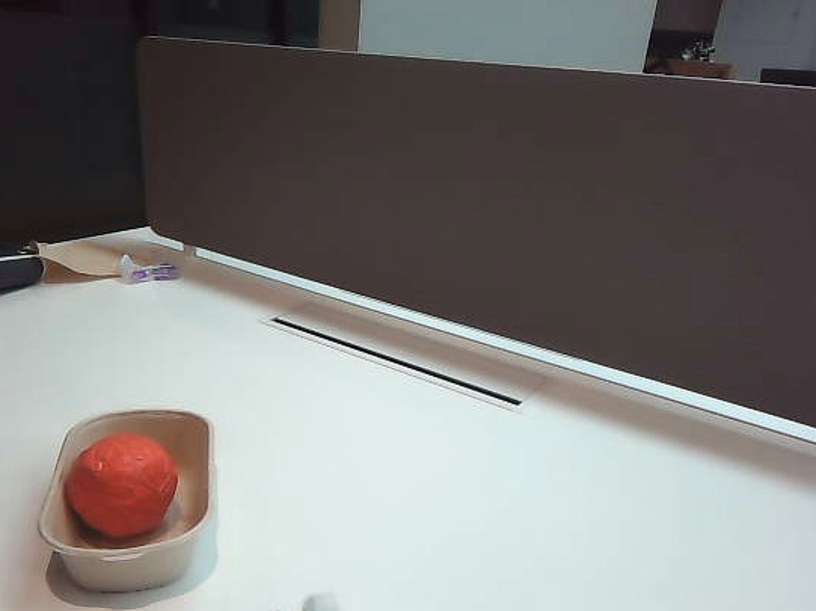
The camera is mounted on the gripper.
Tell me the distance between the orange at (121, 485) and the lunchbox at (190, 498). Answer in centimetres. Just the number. 8.5
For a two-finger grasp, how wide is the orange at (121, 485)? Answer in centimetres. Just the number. 7.5
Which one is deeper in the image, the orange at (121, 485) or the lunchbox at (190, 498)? lunchbox
